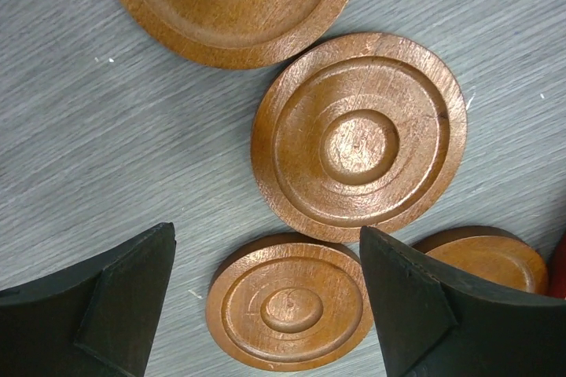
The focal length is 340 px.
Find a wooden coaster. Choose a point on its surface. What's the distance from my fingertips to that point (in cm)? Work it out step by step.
Where the fingertips would meet: pixel (266, 231), depth ≈ 14.9 cm
Wooden coaster: pixel (358, 137), depth ≈ 17.2 cm
Ahead = object depth - fingertip depth = 17.2 - 14.9 = 2.3 cm
Right of the fingertips ≈ 4.7 cm
Down from the fingertips ≈ -4.5 cm
Straight-line distance = sqrt(ahead^2 + right^2 + down^2) = sqrt(2.3^2 + 4.7^2 + (-4.5)^2) = 6.9 cm
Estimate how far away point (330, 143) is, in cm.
17.3
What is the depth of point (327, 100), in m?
0.162
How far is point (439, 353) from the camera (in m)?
0.079
